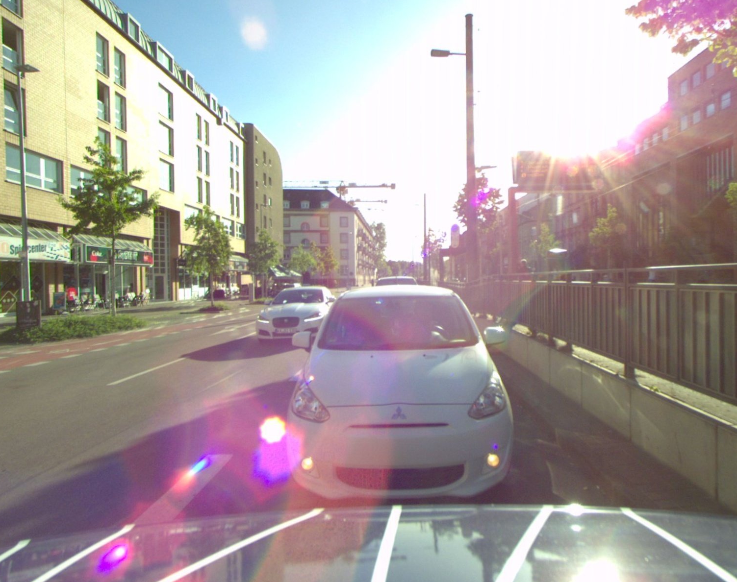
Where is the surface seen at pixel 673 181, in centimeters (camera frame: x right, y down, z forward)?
(3011, -1074, 4174)

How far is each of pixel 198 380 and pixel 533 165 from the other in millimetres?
7329

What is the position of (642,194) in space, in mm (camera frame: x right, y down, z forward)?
(31726, -11101, 49238)

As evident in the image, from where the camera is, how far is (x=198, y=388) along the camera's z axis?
25.0ft

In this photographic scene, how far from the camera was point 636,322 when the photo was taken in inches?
143

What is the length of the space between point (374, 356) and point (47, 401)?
5.58m

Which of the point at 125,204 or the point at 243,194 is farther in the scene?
the point at 243,194

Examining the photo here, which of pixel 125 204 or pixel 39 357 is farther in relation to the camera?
pixel 125 204

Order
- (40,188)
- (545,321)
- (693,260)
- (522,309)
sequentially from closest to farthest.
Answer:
1. (545,321)
2. (522,309)
3. (40,188)
4. (693,260)

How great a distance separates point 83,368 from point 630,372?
10.7 meters

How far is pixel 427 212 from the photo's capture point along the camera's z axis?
43.6 m

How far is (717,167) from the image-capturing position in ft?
123

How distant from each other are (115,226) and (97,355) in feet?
28.6

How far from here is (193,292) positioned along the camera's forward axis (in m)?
40.3

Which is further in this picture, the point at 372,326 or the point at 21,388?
the point at 21,388

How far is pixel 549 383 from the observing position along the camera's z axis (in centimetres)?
542

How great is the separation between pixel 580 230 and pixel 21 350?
2619 inches

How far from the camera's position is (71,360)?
1147 centimetres

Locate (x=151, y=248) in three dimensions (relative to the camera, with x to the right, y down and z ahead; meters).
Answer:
(-15.12, -3.02, 32.60)

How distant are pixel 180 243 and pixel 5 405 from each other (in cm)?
3152

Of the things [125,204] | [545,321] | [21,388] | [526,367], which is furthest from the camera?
[125,204]

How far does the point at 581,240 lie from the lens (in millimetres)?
64552

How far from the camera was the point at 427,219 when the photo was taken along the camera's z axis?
43.5 meters
